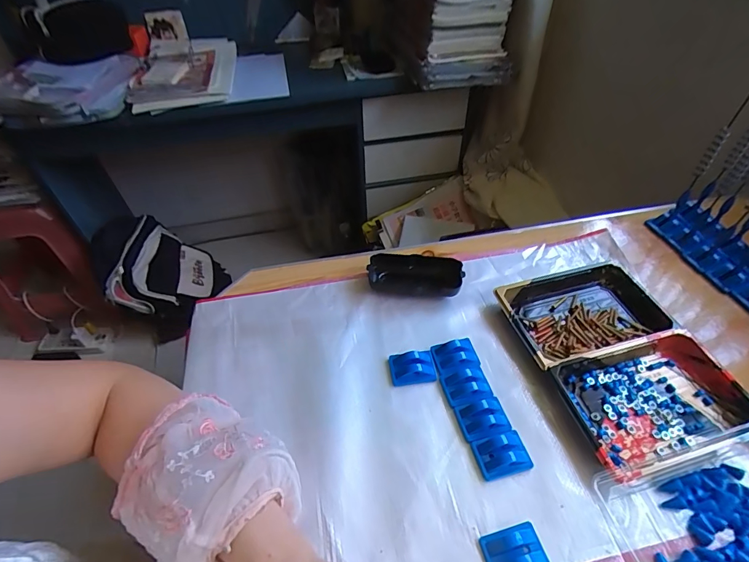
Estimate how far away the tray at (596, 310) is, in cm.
44.9
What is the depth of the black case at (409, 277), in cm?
48.6
